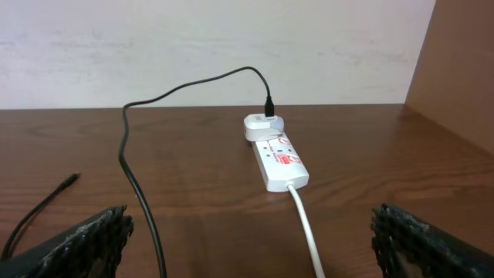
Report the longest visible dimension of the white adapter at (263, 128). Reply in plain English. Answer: The actual length of the white adapter at (263, 128) is close to 6.8 cm.
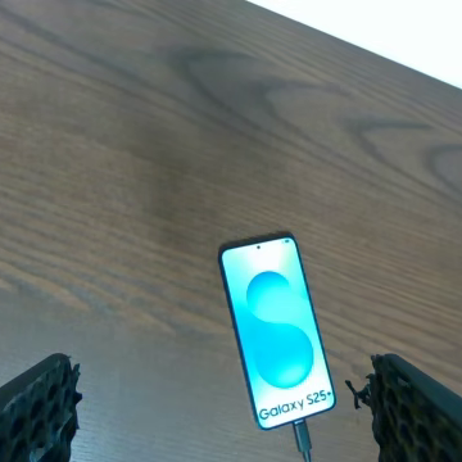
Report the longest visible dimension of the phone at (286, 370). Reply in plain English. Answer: The actual length of the phone at (286, 370) is close to 16.0 cm.
